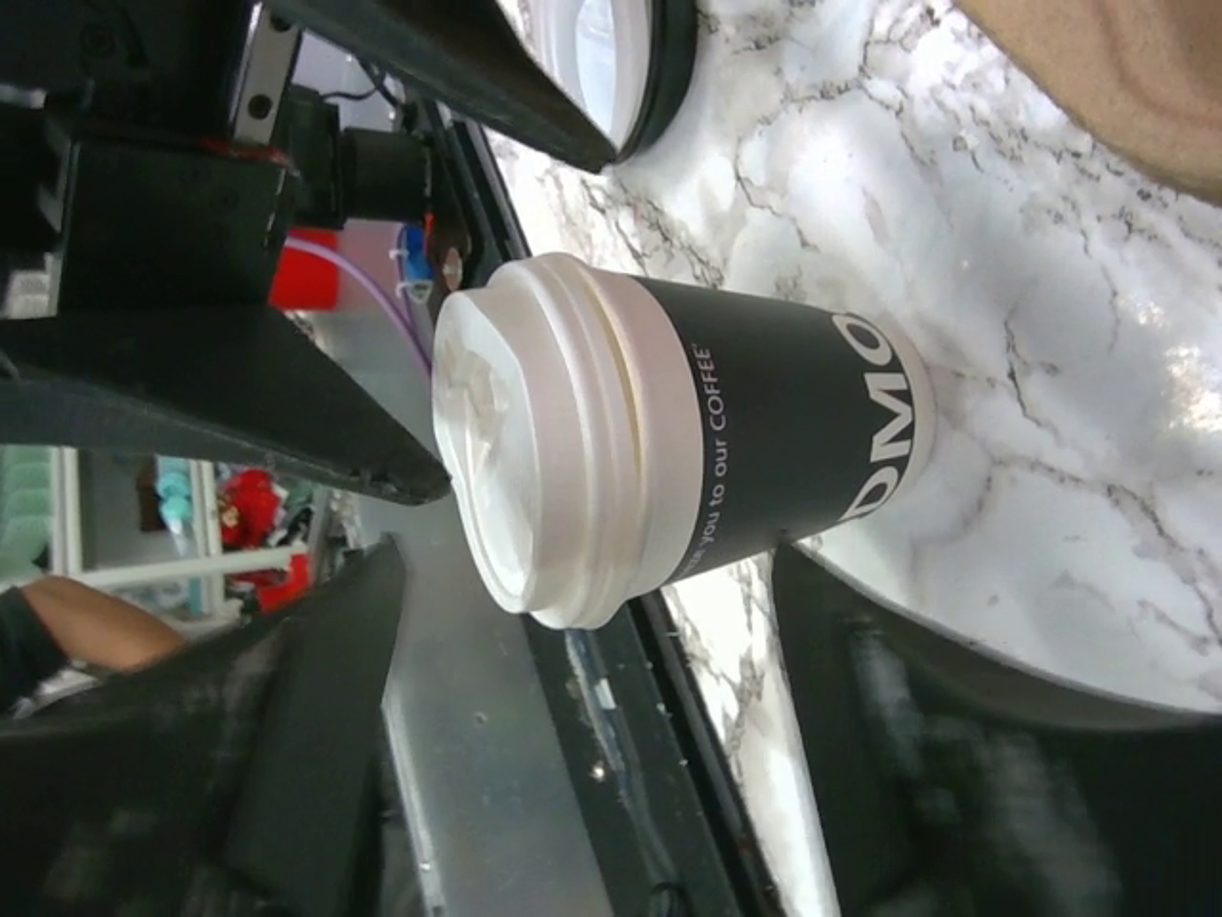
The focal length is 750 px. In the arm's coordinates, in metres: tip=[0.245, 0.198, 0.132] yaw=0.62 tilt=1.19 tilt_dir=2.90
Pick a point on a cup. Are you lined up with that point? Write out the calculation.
Cup: pixel (642, 434)
Where the gripper would land if lowered vertically: (617, 556)
Error right in the image ≈ 0.007 m
Error up in the image ≈ 0.026 m
Image right, in the arm's axes = (cos(yaw), sin(yaw)) = (cos(0.62), sin(0.62)) = (0.814, 0.581)
Image up, in the arm's axes = (-sin(yaw), cos(yaw)) = (-0.581, 0.814)
Move = error right · image right + error up · image up = 0.007 · (0.814, 0.581) + 0.026 · (-0.581, 0.814) = (-0.009, 0.025) m
Goal = tip + move = (0.245, 0.198) + (-0.009, 0.025) = (0.236, 0.223) m
Length of the move = √((-0.009)² + 0.025²) = 0.027 m
Lined up (within 0.02 m)? 0.027 ≥ 0.02, so no
